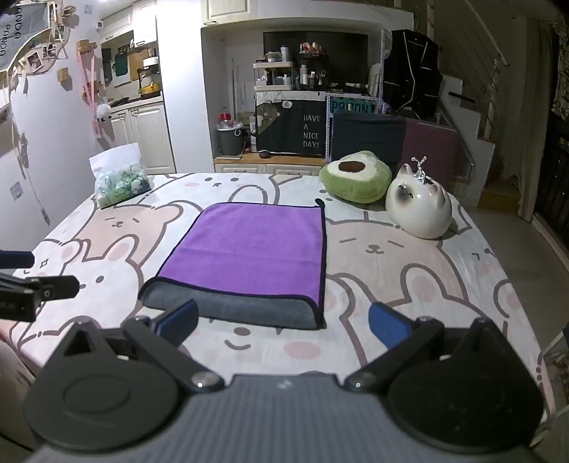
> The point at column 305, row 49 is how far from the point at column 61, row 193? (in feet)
Straight-line distance, the point at column 61, row 193 to the point at column 305, row 49: 6.5 feet.
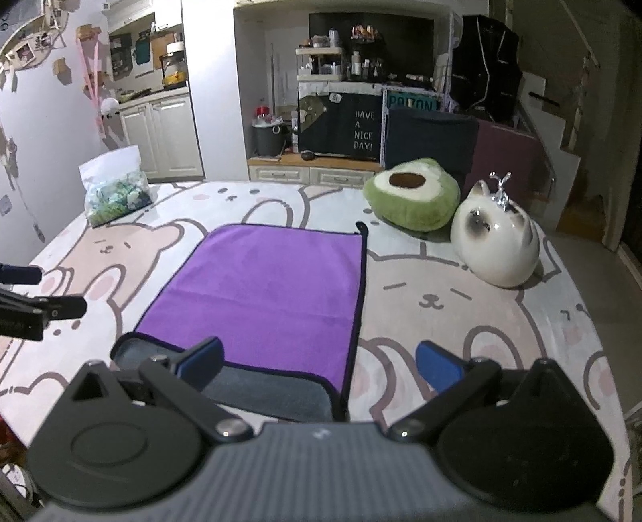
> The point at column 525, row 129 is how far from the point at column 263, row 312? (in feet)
Straight-line distance, the point at column 263, row 312 to the point at column 525, row 129: 7.0 feet.
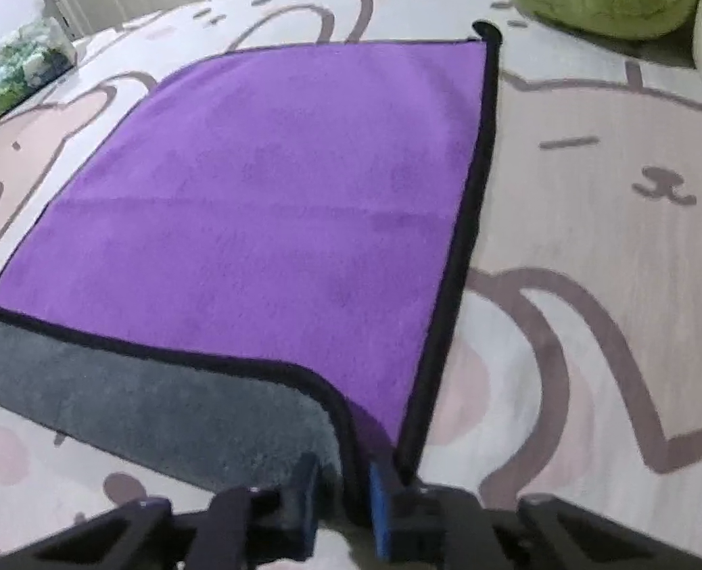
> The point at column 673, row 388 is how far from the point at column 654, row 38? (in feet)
Straight-line distance, the point at column 654, row 38 to the point at column 673, row 388: 1.0 feet.
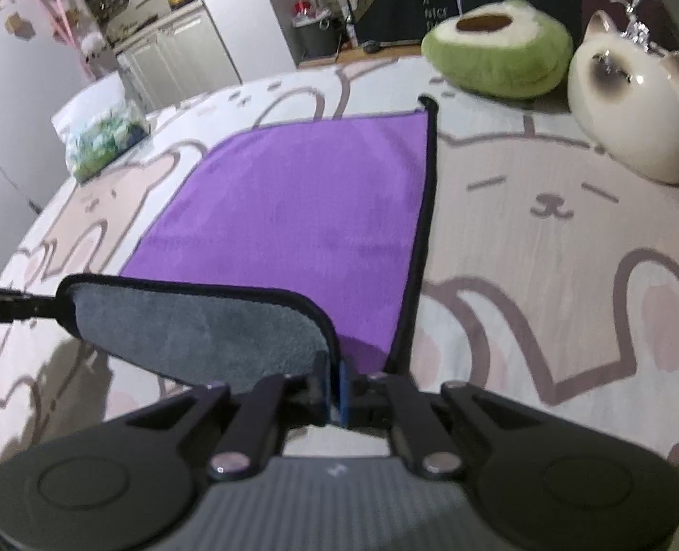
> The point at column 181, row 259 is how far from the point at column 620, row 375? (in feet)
Straight-line distance, the point at column 620, row 375 to the point at column 181, row 259: 1.2 feet.
